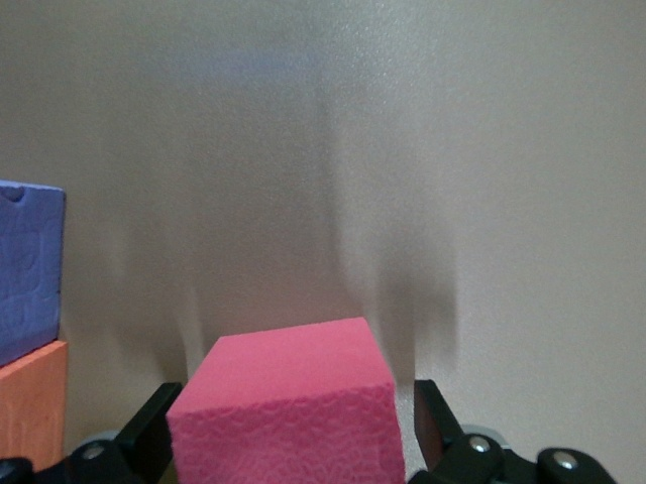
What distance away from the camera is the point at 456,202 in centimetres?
15.3

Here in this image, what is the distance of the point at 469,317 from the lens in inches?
6.18

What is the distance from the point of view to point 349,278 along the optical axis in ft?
0.51

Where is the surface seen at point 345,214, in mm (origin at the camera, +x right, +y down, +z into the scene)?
(8, -11, 153)

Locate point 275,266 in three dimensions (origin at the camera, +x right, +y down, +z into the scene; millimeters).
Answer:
(-20, 9, 154)

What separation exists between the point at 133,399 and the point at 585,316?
0.19m

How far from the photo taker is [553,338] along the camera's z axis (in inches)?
6.24

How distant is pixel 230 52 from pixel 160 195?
60mm

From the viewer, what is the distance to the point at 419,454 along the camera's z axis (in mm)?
162

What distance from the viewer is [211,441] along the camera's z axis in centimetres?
9.9

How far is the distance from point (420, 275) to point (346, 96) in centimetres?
7.5

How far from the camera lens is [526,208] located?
0.504 feet

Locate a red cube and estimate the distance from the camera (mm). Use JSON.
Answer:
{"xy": [282, 403], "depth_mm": 99}

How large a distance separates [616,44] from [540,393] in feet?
0.46

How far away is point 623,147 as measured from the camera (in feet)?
0.50
